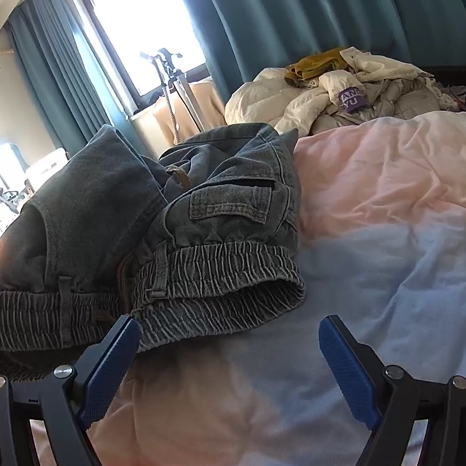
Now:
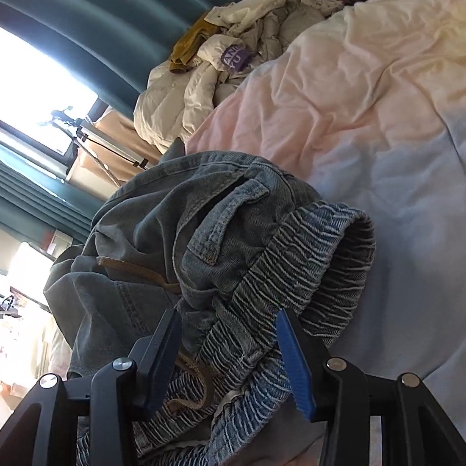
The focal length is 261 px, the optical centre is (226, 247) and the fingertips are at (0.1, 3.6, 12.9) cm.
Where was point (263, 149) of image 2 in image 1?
[382, 182]
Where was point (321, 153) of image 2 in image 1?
[432, 211]
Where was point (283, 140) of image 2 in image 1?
[404, 184]
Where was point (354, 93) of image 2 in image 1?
out of view
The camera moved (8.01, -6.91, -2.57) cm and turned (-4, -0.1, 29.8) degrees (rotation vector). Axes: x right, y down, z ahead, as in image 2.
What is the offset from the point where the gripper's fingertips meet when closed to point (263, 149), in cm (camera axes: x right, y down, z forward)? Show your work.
In image 1: (382, 182)
Lens distortion: too large to triangulate
Estimated depth ≈ 29.2 cm
Right of the camera ≈ 4.3 cm
Down from the camera ≈ -11.6 cm
From the fingertips = (right, down, depth) - fingertips = (4.3, -11.6, 29.2) - (0.1, 3.6, 12.9) = (4.2, -15.2, 16.3) cm
Would the fingertips close on that exact spot? no
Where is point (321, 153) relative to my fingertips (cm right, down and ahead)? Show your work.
In image 1: (432, 211)
Lens distortion: too large to triangulate
Estimated depth ≈ 23.4 cm
Right of the camera ≈ 9.4 cm
Down from the camera ≈ -9.3 cm
From the fingertips = (right, down, depth) - fingertips = (9.4, -9.3, 23.4) - (0.1, 3.6, 12.9) = (9.3, -12.9, 10.5) cm
Would the fingertips close on that exact spot? no
